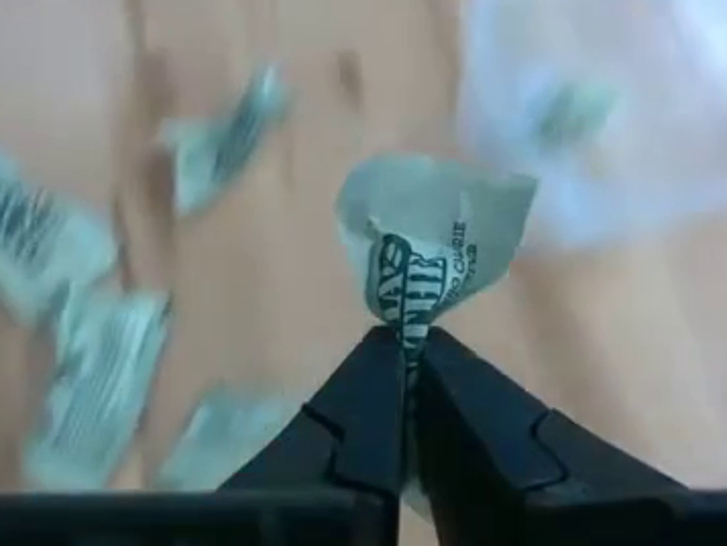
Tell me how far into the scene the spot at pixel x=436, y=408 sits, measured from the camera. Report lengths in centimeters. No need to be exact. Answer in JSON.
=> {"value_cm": 9}
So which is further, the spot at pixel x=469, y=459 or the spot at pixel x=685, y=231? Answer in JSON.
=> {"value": "spot at pixel x=685, y=231"}
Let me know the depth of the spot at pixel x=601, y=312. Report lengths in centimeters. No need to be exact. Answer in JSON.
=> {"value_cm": 21}
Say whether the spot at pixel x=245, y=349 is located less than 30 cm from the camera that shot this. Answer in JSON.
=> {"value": true}
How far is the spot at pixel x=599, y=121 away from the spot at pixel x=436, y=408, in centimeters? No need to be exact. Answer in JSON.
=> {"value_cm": 19}
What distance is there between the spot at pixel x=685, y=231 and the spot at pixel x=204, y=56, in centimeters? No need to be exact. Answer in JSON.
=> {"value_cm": 18}
